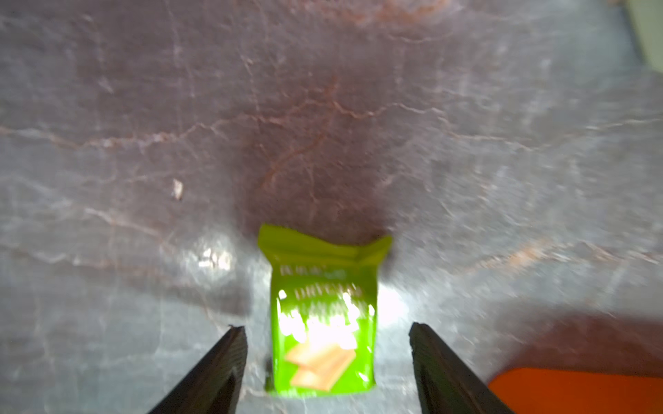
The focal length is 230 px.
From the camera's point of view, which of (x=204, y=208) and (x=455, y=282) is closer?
(x=204, y=208)

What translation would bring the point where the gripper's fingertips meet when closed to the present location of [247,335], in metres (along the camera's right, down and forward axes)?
(-0.038, 0.006, 0.013)

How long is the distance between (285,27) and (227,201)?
0.195 feet

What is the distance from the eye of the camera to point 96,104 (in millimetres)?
75

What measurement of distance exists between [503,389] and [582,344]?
0.191 feet

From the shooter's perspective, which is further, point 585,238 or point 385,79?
point 585,238

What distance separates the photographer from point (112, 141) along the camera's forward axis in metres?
0.08

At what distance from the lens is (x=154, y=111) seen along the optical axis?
0.253ft

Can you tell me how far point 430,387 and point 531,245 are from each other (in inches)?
3.20

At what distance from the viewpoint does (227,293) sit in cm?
10.0

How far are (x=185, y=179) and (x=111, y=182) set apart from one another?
25 mm

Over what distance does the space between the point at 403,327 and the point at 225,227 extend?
97mm

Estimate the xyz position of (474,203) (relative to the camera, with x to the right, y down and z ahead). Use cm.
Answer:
(6.3, -0.1, 10.1)

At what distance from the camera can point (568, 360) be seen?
0.14 metres

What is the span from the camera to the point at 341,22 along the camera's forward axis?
0.248 feet

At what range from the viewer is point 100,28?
0.226 ft

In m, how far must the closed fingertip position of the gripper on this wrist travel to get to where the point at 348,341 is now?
0.008

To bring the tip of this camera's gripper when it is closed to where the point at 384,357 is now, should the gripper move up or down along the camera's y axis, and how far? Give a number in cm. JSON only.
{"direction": "down", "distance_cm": 2.5}

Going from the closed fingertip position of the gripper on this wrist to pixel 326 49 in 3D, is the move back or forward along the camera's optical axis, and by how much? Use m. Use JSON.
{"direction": "back", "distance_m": 0.018}

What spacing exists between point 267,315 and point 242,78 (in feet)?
0.30

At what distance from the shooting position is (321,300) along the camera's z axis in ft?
0.29

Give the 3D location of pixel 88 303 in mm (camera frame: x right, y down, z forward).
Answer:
(-98, 37, 94)

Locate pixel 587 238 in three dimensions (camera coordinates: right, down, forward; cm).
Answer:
(12.9, 1.6, 11.5)

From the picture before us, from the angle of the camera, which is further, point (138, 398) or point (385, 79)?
point (138, 398)

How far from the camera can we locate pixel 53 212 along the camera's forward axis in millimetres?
83
